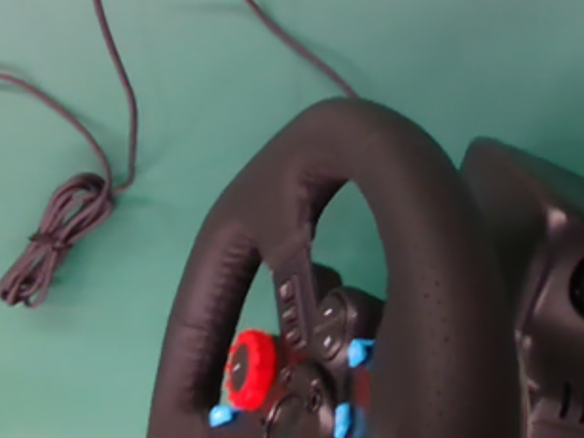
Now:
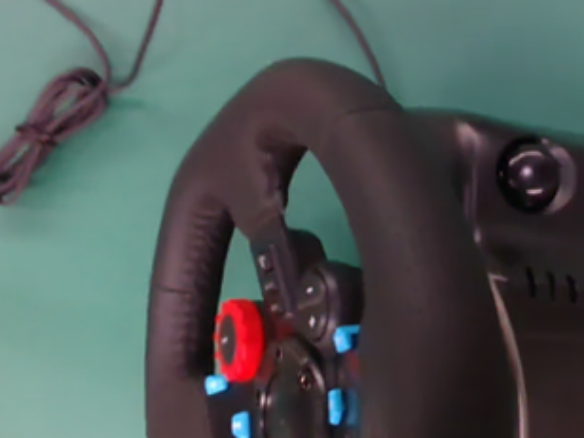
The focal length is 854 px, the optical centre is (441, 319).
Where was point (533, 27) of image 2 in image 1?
[526, 104]
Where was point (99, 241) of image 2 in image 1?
[121, 335]
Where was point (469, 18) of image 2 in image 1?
[459, 98]
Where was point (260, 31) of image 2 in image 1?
[252, 122]
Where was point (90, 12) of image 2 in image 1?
[85, 111]
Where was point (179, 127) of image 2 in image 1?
[183, 222]
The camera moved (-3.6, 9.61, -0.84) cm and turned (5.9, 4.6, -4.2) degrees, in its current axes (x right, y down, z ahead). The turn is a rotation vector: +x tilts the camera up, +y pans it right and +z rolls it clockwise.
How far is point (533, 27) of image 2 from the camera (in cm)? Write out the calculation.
Match in image 1: (526, 104)
Lens distortion: small
Without the rotation = (526, 104) rotated by (-5.9, -4.6, 4.2) degrees = (468, 200)
Shift in y = 200 - 27 = 173 px
Pixels from centre = 200 - 319 = -119 px
Depth = (focal length * move down - pixels from centre * move ahead) / shift = (854 * 9.61 - (-119) * (-0.84)) / 173 = (8206.94 - 99.96) / 173 = 8106.98 / 173 = 46.9 cm
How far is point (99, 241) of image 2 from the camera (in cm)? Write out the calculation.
Match in image 1: (121, 335)
Lens distortion: small
Without the rotation = (121, 335) rotated by (-5.9, -4.6, 4.2) degrees = (34, 398)
Shift in y = 398 - 241 = 157 px
Pixels from centre = 398 - 319 = 79 px
Depth = (focal length * move down - pixels from centre * move ahead) / shift = (854 * 9.61 - 79 * (-0.84)) / 157 = (8206.94 - (-66.36)) / 157 = 8273.3 / 157 = 52.7 cm
